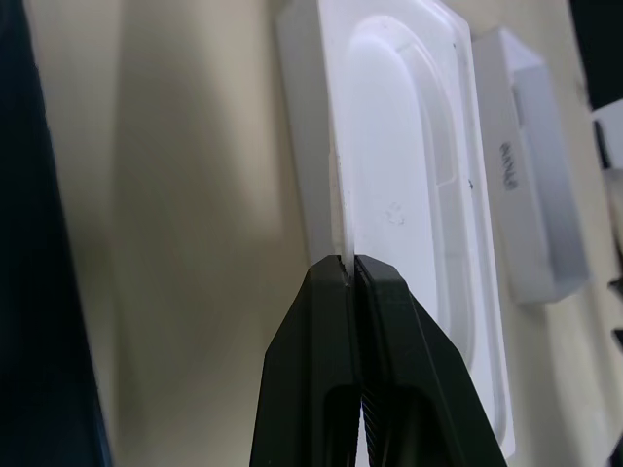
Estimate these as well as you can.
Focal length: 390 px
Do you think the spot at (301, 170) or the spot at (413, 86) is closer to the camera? The spot at (301, 170), by the look of it.
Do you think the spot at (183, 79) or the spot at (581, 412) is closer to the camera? The spot at (183, 79), by the look of it.
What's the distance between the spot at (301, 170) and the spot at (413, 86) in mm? Best guess: 66 mm.
